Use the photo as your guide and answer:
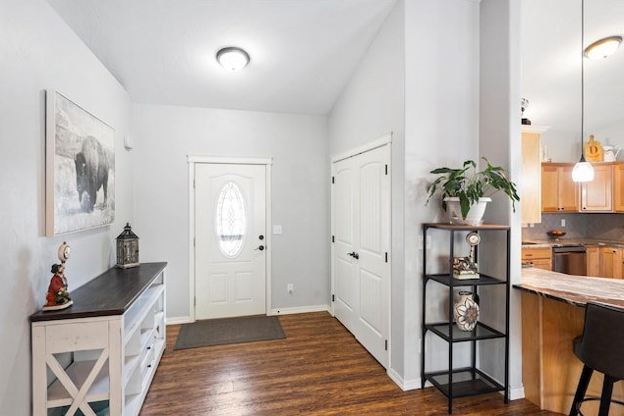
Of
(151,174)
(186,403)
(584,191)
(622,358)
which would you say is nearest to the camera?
(622,358)

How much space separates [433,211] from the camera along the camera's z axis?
263 centimetres

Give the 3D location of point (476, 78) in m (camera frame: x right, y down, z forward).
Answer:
(1.39, -1.09, 2.71)

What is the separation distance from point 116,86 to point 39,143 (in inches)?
64.7

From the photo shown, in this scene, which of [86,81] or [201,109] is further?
[201,109]

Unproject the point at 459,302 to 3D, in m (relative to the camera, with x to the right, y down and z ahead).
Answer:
(1.13, 0.73, 2.45)

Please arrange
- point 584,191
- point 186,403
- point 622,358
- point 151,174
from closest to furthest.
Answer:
point 622,358, point 186,403, point 151,174, point 584,191

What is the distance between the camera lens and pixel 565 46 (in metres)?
3.41

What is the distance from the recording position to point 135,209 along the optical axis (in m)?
3.85

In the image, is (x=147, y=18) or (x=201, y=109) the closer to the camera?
(x=147, y=18)

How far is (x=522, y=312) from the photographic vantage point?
2.47 metres

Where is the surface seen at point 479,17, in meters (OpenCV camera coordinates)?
(1.42, -1.62, 2.71)

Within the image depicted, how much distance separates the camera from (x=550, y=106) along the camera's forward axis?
4.39 meters

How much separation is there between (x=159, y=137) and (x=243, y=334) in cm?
257

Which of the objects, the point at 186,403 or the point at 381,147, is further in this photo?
the point at 381,147

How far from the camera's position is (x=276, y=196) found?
4.32 m

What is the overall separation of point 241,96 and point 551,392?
4.06 m

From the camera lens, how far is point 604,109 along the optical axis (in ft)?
14.7

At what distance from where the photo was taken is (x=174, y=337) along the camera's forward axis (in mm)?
3608

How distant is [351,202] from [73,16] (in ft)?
9.67

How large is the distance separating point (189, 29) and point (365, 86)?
1725 mm

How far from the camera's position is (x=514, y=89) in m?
2.44

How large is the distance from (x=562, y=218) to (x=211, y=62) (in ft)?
18.3
